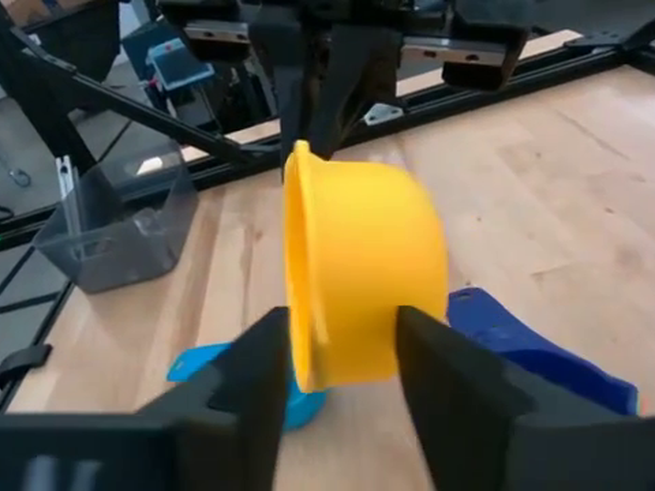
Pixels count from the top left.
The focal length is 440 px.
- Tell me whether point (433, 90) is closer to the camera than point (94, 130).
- yes
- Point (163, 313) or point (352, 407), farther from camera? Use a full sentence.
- Of point (163, 313) and point (352, 407), the one with the larger depth is point (163, 313).
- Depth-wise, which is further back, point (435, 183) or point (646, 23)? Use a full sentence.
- Seen from the camera, of point (435, 183) and point (646, 23) the further one is point (646, 23).
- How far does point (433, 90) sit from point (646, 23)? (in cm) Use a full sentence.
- The distance of point (646, 23) from point (433, 90) is about 24.8 cm.
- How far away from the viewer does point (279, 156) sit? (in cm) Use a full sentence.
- From the lens, point (279, 156) is about 59.5 cm away.
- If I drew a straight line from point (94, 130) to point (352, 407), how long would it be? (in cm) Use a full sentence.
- A straight line from point (94, 130) to point (352, 407) would be 489.6 cm long.
